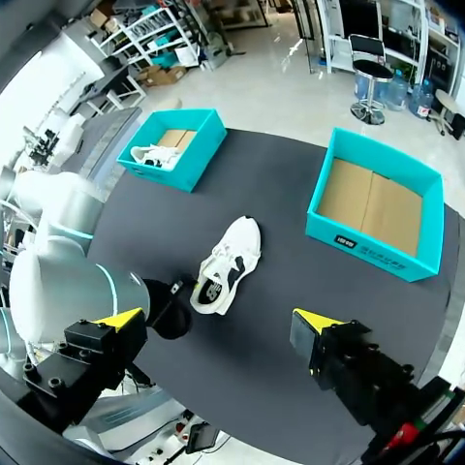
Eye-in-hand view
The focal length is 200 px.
**Question:** Would the shoe at 233,259 need a longer hook than the shoebox at 190,130 to pull it in to the camera?
**Answer:** no

**Question:** If the items were listed from top to bottom as they appear in the image, would the shoebox at 190,130 come after the shoe at 233,259?
**Answer:** no

**Question:** If this photo were rotated 180 degrees, which would then sit nearer the top edge, the shoebox at 190,130 or the shoe at 233,259?
**Answer:** the shoe

